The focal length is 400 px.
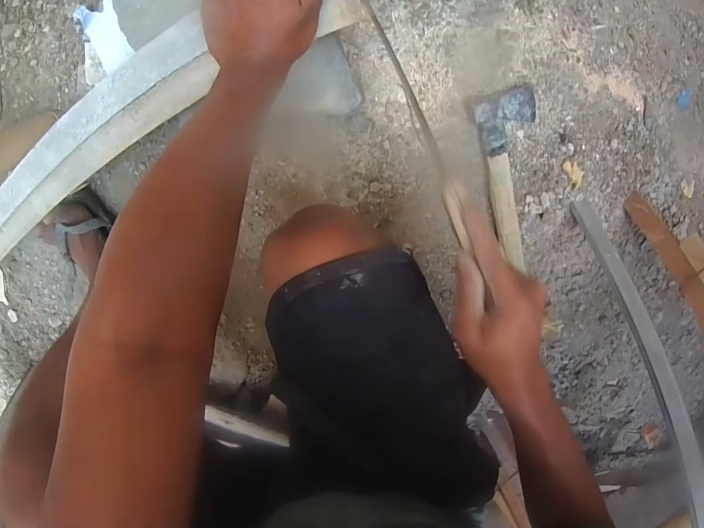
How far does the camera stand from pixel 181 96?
342 mm

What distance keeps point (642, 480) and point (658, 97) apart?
1400 millimetres

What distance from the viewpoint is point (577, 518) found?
0.945ft

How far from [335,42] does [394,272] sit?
0.25 metres

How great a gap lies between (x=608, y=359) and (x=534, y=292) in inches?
27.72

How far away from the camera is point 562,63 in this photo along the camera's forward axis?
0.45 meters

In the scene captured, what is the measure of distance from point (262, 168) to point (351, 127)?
0.438 feet

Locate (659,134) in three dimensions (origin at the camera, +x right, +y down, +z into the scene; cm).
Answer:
(52.9, -23.4, 51.5)

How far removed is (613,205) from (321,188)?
19.33 inches

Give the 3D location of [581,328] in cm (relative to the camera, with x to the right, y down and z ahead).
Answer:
(47.3, 13.2, 72.1)

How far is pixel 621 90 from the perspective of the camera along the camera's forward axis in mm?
471

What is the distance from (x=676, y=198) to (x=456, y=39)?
54.0 cm

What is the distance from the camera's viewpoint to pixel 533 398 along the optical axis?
0.31 meters

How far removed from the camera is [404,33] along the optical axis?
0.43m

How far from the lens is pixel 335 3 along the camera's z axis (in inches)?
11.64

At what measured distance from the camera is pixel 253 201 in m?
0.56

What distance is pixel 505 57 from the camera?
0.44 m

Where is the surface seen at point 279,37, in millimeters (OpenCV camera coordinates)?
(-61, -181, 278)
